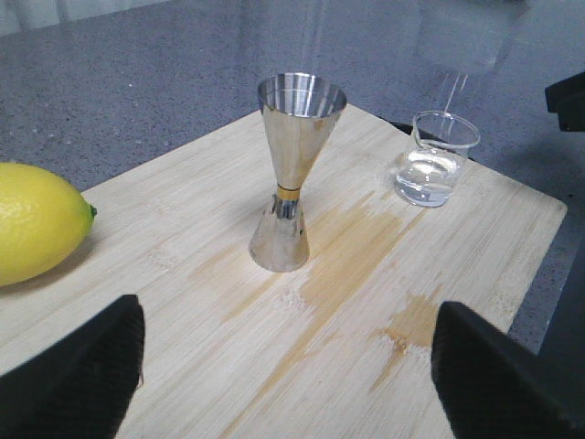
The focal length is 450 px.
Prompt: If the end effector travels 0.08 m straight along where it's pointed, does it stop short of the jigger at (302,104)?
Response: Yes

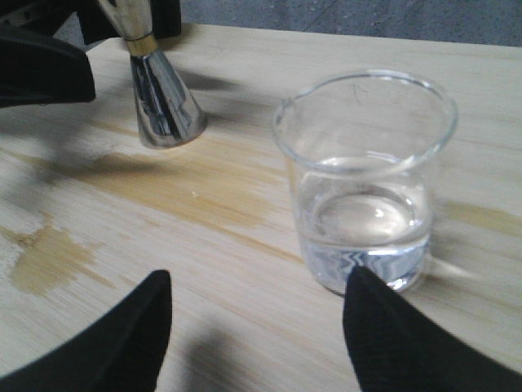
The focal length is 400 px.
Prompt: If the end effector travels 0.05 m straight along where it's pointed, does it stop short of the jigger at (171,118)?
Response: Yes

